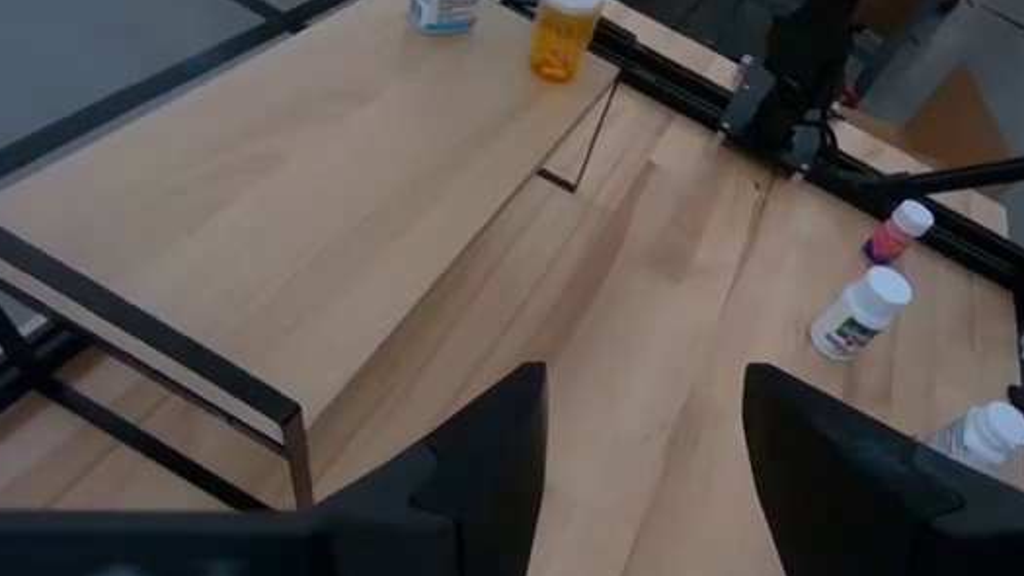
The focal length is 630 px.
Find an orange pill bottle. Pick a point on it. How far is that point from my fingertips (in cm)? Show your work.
Where the fingertips would meet: at (655, 396), depth ≈ 11.0 cm
Orange pill bottle: at (562, 28), depth ≈ 45.3 cm
Ahead = object depth - fingertip depth = 45.3 - 11.0 = 34.3 cm
Right of the fingertips ≈ -3.5 cm
Down from the fingertips ≈ -20.5 cm
Distance = √(ahead² + right² + down²) = √(34.3² + (-3.5)² + (-20.5)²) = 40.1 cm
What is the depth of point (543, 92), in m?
0.489
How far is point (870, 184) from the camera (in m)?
0.767
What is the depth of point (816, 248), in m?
0.715
